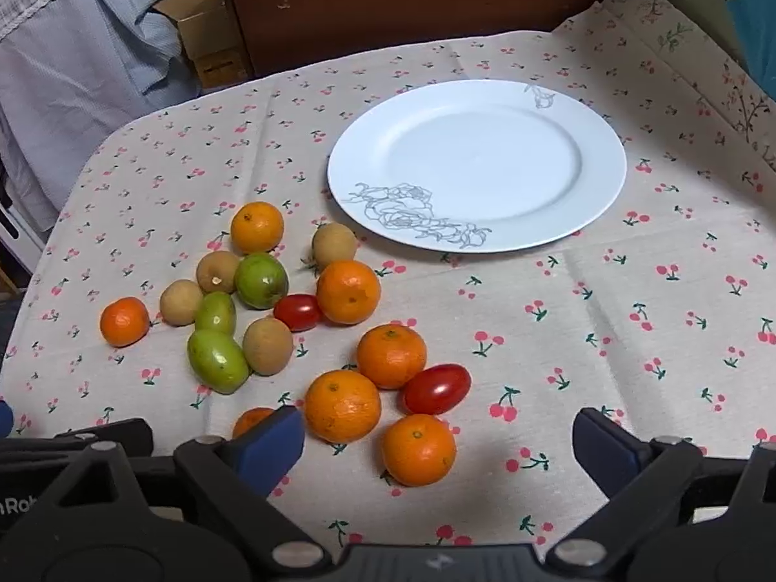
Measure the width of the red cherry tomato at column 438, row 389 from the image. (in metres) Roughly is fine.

approximately 0.02m

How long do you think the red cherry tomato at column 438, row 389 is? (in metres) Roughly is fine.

approximately 0.03m

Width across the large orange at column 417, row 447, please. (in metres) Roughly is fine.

approximately 0.03m

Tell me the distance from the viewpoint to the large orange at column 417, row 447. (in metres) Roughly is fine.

approximately 0.18m

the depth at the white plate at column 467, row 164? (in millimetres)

approximately 325mm

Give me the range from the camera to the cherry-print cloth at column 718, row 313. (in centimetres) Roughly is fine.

approximately 23cm

